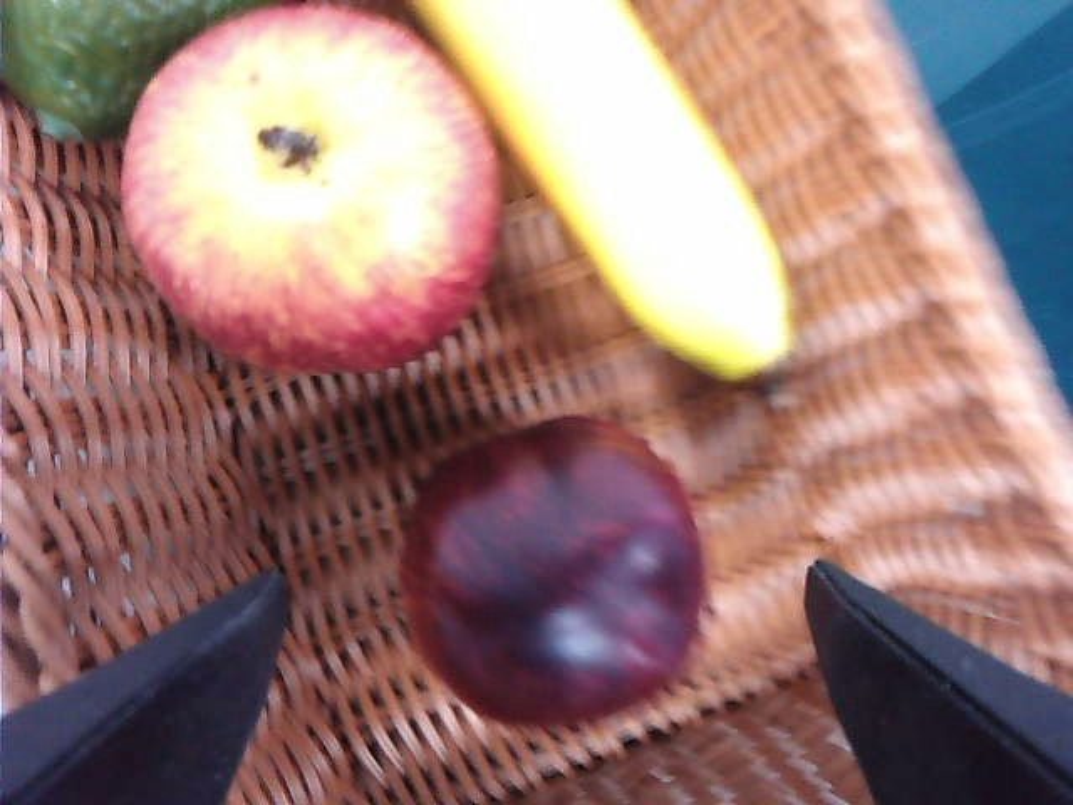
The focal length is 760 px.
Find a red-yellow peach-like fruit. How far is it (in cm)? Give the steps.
Position in the image: (311, 183)
Edges: (123, 187), (498, 187)
Apparent span = 498 - 123 = 375 px
Actual span: about 6.6 cm
Distance from the camera = focal length * actual span / apparent span = 760 * 6.6 / 375 = 13.4 cm
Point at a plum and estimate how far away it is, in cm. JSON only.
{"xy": [554, 569], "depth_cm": 12.5}
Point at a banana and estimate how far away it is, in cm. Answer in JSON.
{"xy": [612, 168], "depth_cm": 15.8}
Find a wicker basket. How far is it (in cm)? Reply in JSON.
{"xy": [872, 421], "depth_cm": 17.0}
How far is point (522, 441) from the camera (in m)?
0.140
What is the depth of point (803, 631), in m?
0.191
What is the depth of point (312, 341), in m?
0.136
